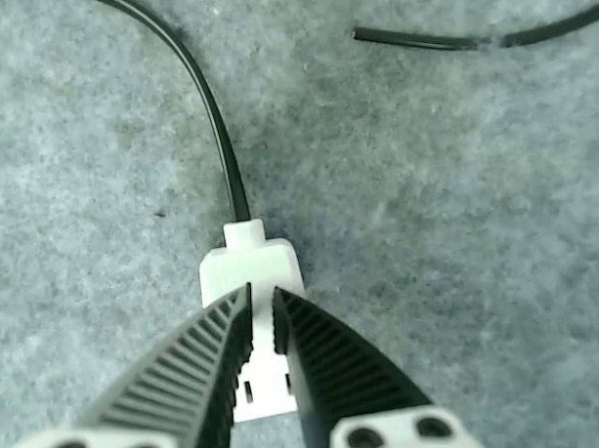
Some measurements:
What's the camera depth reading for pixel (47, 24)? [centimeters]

12.3 cm

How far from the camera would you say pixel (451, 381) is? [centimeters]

12.9 cm

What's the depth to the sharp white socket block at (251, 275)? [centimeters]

11.9 cm

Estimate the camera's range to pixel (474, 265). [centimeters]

12.4 cm

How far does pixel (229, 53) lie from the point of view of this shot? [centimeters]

12.1 cm

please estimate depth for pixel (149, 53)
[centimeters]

12.3 cm

